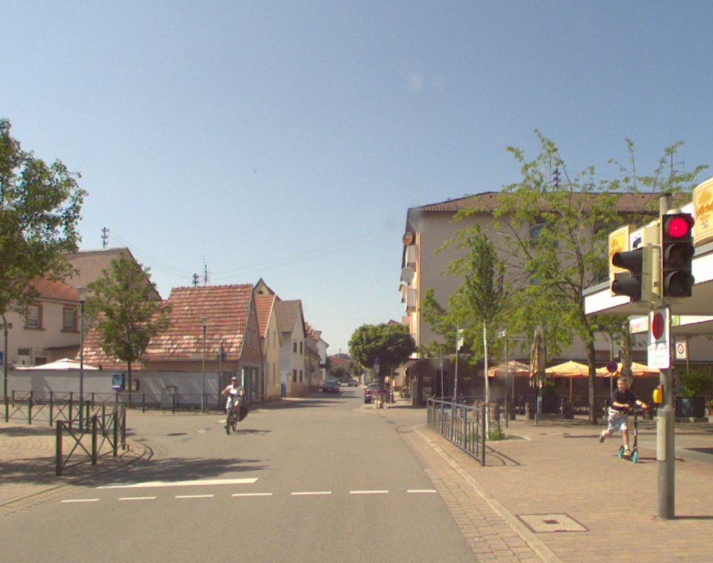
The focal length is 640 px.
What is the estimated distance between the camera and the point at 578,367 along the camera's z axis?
33096mm

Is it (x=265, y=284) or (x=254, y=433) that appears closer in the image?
(x=254, y=433)

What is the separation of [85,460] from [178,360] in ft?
86.2

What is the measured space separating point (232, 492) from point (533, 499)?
393cm

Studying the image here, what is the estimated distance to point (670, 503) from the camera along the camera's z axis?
22.0 feet

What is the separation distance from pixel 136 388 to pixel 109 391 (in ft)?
6.06

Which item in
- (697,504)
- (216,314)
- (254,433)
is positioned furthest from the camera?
(216,314)

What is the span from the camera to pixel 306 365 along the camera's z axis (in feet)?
219

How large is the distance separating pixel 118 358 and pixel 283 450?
72.7 feet

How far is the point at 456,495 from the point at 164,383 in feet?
95.8

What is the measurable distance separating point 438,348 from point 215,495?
26.2m

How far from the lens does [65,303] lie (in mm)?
47586

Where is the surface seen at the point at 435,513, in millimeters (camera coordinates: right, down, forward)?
(846, 2477, 6652)

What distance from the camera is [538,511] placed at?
21.9ft

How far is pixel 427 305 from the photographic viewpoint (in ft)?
119

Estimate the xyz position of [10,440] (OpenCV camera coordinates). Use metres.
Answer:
(-9.40, 4.30, 17.22)

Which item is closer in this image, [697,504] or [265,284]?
[697,504]

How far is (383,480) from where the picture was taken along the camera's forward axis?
8.95m

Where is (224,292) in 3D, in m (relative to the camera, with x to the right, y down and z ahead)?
(-8.47, 0.86, 41.74)

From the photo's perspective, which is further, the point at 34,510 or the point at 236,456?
the point at 236,456

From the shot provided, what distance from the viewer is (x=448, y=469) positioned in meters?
10.0

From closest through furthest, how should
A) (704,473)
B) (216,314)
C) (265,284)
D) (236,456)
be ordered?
(704,473) < (236,456) < (216,314) < (265,284)

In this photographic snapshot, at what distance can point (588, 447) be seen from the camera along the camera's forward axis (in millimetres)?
12326
